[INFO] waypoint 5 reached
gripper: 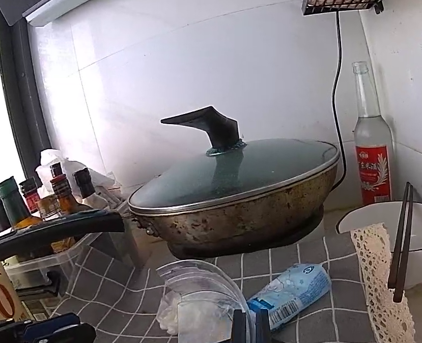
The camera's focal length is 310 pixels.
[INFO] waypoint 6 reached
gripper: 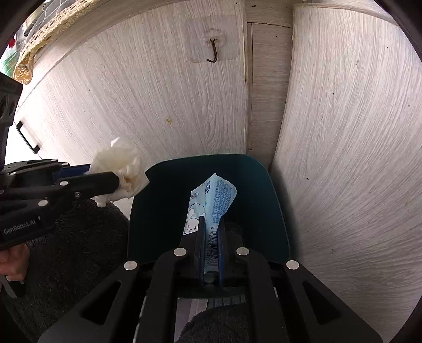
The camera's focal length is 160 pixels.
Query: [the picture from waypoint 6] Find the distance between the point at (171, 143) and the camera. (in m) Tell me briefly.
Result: 0.257 meters or so.
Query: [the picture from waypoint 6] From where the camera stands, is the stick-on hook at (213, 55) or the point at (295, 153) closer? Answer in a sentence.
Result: The stick-on hook at (213, 55) is the nearer one.
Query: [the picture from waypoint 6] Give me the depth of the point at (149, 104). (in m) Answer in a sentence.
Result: I'd estimate 0.194 meters.
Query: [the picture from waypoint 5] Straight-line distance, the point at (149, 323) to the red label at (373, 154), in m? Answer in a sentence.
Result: It's about 0.431 meters.
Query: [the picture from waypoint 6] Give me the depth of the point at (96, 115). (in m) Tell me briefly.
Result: Roughly 0.195 meters from the viewpoint.
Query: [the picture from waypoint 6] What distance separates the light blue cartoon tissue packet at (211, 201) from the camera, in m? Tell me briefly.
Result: Roughly 0.114 meters.
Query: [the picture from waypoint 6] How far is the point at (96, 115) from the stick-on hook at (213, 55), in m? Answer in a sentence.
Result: It comes to 0.194 meters.
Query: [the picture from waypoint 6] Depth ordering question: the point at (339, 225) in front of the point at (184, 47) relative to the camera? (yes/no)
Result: yes
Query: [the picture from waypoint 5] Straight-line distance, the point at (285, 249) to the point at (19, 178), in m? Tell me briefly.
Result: Close to 0.643 meters.
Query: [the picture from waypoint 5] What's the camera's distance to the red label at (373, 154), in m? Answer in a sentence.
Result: The red label at (373, 154) sits about 0.477 meters away.
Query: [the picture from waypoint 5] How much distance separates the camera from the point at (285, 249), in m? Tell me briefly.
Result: 0.335 meters from the camera.
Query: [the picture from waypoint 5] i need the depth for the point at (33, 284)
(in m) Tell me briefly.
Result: Depth: 0.384 meters.
